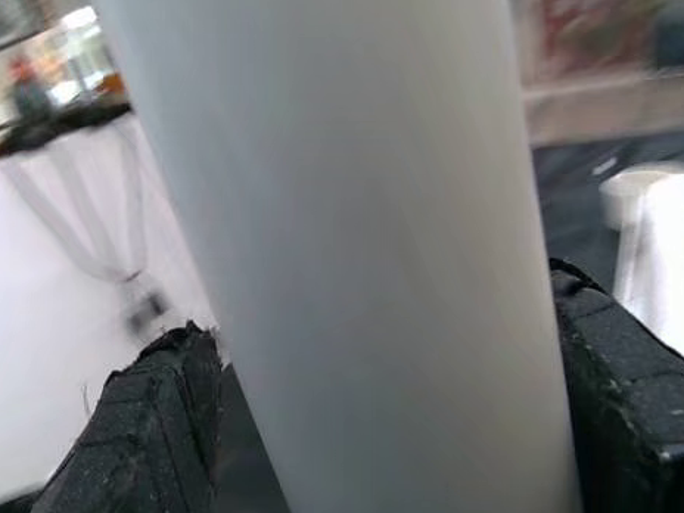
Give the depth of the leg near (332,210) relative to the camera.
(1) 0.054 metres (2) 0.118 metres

(1) 0.054 metres

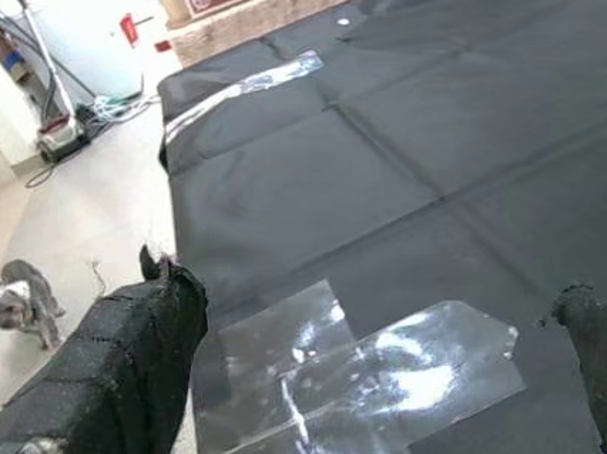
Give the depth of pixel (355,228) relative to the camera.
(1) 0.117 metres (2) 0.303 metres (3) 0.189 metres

(2) 0.303 metres

